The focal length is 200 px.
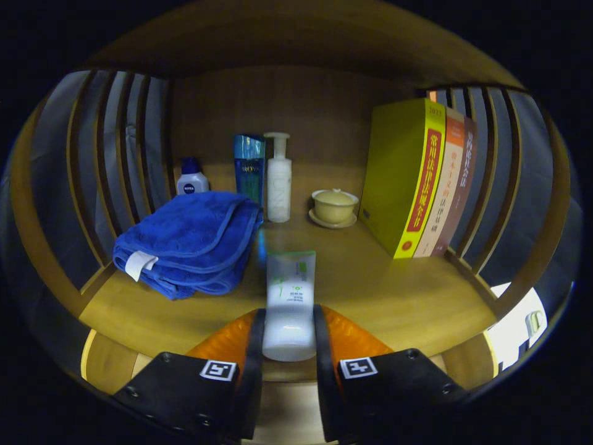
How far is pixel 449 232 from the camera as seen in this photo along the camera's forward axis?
10.88 inches

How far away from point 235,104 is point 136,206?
0.924ft

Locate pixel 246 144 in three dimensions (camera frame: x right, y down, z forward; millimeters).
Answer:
(-75, -138, 285)

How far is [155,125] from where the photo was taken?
272mm

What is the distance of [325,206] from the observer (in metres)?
0.348

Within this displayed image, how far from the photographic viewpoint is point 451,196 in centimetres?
24.2

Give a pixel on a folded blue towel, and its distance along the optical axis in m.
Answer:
(191,240), 0.198 m

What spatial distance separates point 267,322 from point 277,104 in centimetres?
39.5

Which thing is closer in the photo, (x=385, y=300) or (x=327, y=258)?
(x=385, y=300)

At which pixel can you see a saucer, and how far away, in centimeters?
(329, 225), 36.3 centimeters

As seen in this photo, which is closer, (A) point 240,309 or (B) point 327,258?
(A) point 240,309

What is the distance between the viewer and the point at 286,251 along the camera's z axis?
29.9 cm

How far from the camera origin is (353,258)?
0.290 m

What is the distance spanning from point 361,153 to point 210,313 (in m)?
0.406

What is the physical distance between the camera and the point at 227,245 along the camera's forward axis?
21.5 cm

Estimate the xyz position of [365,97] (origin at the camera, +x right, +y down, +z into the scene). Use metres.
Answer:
(0.144, -0.294, 0.321)

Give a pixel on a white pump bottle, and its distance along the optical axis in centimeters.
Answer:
(279, 179), 34.8 centimeters

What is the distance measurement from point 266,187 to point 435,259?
34.4 cm

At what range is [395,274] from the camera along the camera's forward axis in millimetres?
253

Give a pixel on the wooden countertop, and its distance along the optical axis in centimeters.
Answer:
[383,296], 21.4 centimeters

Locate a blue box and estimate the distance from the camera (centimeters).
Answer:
[249,164], 30.5 centimeters

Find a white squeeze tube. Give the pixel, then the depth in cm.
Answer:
(288,296), 13.1 cm

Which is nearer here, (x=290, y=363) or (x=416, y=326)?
(x=290, y=363)
